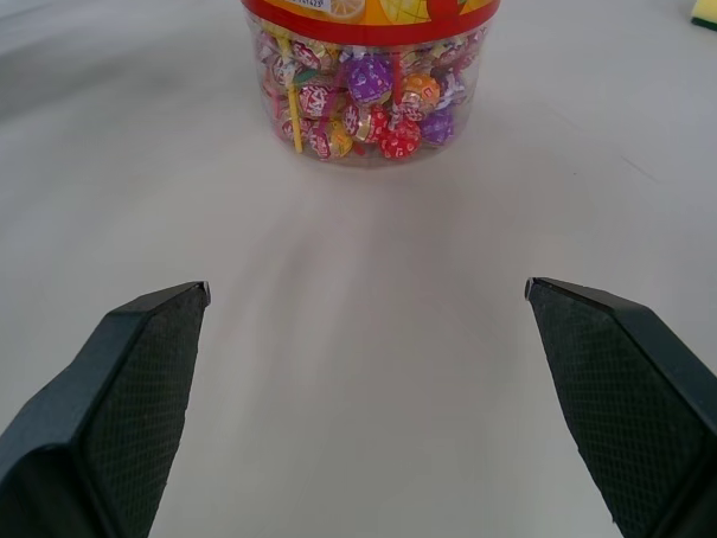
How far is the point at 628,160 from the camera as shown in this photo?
28.3cm

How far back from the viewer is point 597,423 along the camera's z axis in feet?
0.25

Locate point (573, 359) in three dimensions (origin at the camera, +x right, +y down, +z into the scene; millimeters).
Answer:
(39, 16, 84)

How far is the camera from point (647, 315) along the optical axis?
0.07 metres

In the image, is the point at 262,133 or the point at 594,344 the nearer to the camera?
the point at 594,344

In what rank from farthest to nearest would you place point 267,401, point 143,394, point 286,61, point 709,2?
1. point 709,2
2. point 286,61
3. point 267,401
4. point 143,394

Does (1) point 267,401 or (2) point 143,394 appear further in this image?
(1) point 267,401

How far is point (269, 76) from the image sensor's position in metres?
0.27

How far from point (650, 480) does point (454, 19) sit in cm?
22.1

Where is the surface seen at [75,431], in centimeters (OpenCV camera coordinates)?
(-3.4, 2.0, 5.5)

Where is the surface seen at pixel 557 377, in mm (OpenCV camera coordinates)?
(38, 21, 91)

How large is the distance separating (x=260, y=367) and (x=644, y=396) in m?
0.15

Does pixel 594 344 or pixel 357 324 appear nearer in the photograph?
pixel 594 344

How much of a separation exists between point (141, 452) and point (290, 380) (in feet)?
0.38

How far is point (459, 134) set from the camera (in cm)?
29.3

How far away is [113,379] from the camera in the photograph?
0.06 m

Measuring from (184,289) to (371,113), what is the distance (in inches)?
7.49

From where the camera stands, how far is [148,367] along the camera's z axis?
2.75 inches

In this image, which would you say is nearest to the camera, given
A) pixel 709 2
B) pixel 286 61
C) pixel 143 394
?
pixel 143 394

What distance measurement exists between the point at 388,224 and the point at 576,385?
0.17 meters

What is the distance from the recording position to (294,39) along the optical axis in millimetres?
231

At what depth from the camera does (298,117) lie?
27.3cm

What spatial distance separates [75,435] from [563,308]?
0.266 feet
